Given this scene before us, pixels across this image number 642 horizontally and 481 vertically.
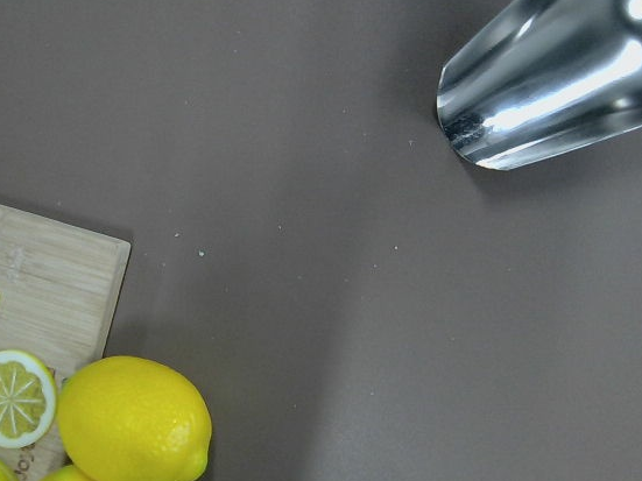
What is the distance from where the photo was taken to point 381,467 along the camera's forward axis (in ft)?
1.063

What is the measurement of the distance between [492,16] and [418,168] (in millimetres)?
99

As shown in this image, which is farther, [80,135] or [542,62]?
[80,135]

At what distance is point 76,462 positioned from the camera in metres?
0.287

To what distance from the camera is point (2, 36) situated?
1.140 ft

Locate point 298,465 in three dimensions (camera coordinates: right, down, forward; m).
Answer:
(-0.013, 0.136, 0.329)

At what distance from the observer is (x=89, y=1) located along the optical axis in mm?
341

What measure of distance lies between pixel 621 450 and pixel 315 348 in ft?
0.597

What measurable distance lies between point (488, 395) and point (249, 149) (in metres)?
0.204

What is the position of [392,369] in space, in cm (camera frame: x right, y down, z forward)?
(4.2, 7.7, 32.3)

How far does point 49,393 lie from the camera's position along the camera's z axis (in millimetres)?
322

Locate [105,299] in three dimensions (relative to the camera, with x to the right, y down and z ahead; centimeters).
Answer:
(-13.1, 3.6, 32.4)

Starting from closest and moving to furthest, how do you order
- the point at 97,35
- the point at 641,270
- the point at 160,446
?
1. the point at 160,446
2. the point at 641,270
3. the point at 97,35

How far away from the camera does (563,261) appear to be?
31.4 centimetres

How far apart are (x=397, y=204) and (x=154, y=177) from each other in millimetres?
153

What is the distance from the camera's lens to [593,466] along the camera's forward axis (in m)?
0.313

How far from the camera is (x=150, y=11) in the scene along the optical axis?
0.337 m

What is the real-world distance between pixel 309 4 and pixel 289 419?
10.02 inches

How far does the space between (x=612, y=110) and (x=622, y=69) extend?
22mm

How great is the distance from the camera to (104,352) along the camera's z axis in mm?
340

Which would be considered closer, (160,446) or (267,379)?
(160,446)

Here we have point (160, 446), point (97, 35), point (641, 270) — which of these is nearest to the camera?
point (160, 446)

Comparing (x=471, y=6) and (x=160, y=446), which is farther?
(x=471, y=6)
